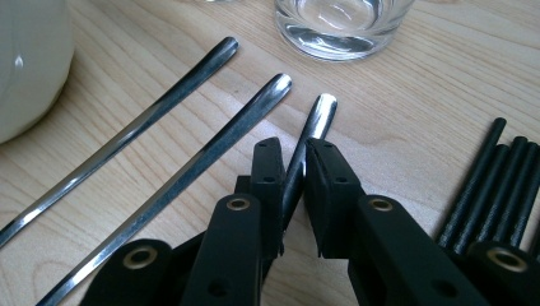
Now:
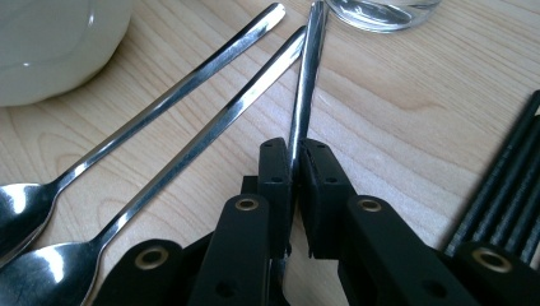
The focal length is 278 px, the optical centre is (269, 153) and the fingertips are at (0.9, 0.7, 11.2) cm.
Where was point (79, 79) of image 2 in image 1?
[18, 128]
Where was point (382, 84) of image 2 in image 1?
[341, 118]
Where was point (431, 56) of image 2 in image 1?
[390, 85]
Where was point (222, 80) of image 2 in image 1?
[172, 121]
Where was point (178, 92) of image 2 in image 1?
[127, 136]
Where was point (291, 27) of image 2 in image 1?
[246, 60]
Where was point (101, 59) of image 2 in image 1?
[40, 105]
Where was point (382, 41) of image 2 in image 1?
[340, 71]
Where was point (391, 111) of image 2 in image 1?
[350, 147]
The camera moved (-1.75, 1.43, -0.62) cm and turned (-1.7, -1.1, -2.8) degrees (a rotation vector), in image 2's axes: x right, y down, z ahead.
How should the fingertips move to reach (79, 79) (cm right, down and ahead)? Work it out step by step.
Match in image 1: (18, 128)
Lens distortion: small
Without the rotation = (18, 128) rotated by (1.7, 1.1, 2.8) degrees = (28, 108)
Parallax in x = 28 - 79 = -51 px
Pixels from centre = 28 - 269 = -241 px
Depth = (focal length * move right - pixels from centre * move ahead) / parallax = (278 * (-1.75) - (-241) * (-0.62)) / (-51) = (-486.5 - 149.42) / (-51) = -635.92 / (-51) = 12.5 cm
Right of the camera = (x - centre x) * depth / focal length = (79 - 269) * 12.5 / 278 = -8.5 cm
Down from the camera = (y - centre y) * depth / focal length = (79 - 153) * 12.5 / 278 = -3.3 cm
Offset = (right, down, depth) - fingertips = (-8.5, -3.3, 12.5) - (0.9, 0.7, 11.2) = (-9.4, -4.0, 1.3) cm
Would closing now pinch that exact spot? no
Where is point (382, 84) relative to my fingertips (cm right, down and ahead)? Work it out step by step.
Match in image 1: (341, 118)
Lens distortion: small
Without the rotation = (341, 118) rotated by (1.7, 1.1, 2.8) degrees = (349, 113)
Parallax in x = 349 - 382 = -33 px
Pixels from centre = 349 - 269 = 80 px
Depth = (focal length * move right - pixels from centre * move ahead) / parallax = (278 * (-1.75) - 80 * (-0.62)) / (-33) = (-486.5 - (-49.6)) / (-33) = -436.9 / (-33) = 13.2 cm
Right of the camera = (x - centre x) * depth / focal length = (382 - 269) * 13.2 / 278 = 5.4 cm
Down from the camera = (y - centre y) * depth / focal length = (84 - 153) * 13.2 / 278 = -3.3 cm
Offset = (right, down, depth) - fingertips = (5.4, -3.3, 13.2) - (0.9, 0.7, 11.2) = (4.5, -4.0, 2.0) cm
Would closing now pinch that exact spot? no
